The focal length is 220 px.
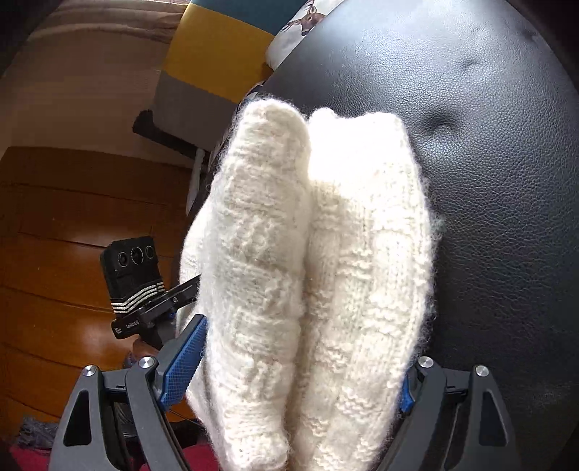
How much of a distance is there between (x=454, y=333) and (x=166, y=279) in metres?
1.48

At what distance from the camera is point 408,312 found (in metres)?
0.07

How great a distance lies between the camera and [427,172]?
0.10m

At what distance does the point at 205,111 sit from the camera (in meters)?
0.86

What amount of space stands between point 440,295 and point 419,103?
11.7 centimetres

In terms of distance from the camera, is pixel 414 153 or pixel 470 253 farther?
pixel 414 153

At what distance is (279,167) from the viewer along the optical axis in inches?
3.11

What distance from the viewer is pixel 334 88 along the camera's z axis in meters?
0.17

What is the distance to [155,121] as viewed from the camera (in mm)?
938

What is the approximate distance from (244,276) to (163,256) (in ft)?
4.79

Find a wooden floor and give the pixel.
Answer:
(54, 217)

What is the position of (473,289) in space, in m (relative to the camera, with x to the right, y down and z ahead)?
(0.086, 0.016, 0.073)

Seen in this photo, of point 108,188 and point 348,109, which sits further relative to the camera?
point 108,188

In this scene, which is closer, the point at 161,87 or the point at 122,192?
the point at 161,87

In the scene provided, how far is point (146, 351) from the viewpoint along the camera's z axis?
173 mm

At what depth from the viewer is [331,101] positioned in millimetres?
174

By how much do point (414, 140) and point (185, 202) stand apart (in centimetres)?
168.8

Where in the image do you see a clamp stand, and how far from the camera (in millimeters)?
(132, 279), 214 millimeters

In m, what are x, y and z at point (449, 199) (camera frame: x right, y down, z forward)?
(0.083, -0.027, 0.088)
